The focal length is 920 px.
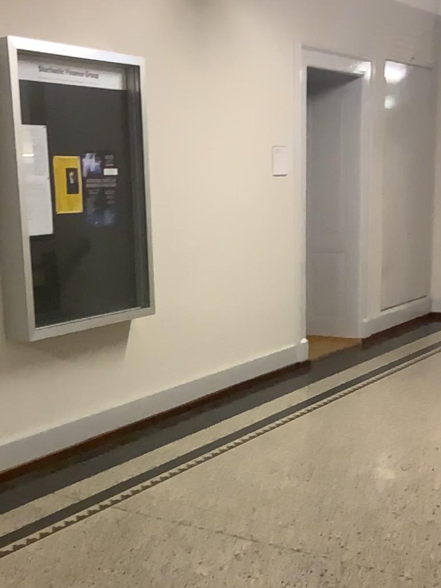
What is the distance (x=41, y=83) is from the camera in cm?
494

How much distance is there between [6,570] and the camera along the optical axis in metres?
3.54

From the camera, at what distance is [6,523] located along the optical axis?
4.04m

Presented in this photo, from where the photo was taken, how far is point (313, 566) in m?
3.56

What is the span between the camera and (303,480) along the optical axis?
181 inches

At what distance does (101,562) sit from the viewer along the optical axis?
3.62 metres

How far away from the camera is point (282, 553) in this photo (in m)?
3.70
